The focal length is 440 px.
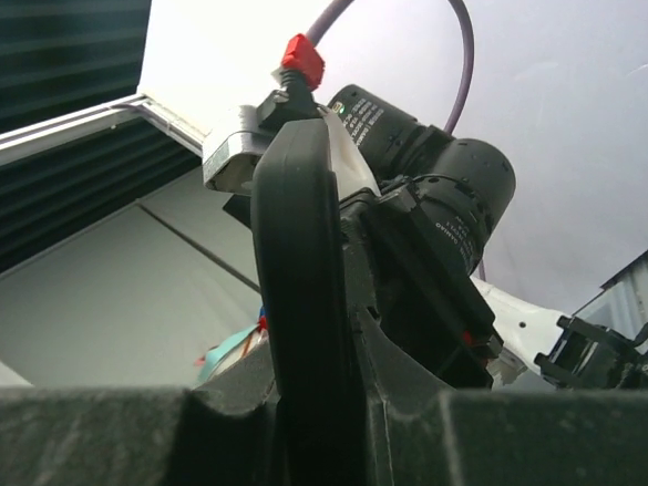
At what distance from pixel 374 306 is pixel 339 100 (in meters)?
0.152

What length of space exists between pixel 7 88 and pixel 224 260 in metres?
1.732

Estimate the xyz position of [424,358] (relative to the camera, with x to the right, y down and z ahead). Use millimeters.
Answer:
(22, 25, 94)

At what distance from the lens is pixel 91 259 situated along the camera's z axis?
10.202 ft

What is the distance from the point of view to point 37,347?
2.603 m

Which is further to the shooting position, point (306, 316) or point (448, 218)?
point (448, 218)

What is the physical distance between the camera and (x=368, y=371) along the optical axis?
3.45 inches

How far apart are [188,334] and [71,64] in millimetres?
1736

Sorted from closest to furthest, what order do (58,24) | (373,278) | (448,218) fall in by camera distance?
1. (373,278)
2. (448,218)
3. (58,24)

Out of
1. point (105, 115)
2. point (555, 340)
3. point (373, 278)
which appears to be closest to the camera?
point (373, 278)

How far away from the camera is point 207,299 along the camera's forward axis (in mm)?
3149

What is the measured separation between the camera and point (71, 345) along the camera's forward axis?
2.668 m

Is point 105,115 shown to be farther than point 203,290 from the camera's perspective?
No

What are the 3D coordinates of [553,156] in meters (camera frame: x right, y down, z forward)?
(0.343, -0.129, 0.643)

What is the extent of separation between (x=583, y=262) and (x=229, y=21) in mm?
722

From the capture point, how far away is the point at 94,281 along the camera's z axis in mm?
3003

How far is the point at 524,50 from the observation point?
0.595m

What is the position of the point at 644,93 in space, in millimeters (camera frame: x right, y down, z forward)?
(419, -196, 559)

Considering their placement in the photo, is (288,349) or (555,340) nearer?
(288,349)

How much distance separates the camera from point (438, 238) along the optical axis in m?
0.182

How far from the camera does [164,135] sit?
3485mm

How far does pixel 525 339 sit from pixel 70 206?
329.0 centimetres

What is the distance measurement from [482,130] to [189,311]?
273.9 cm
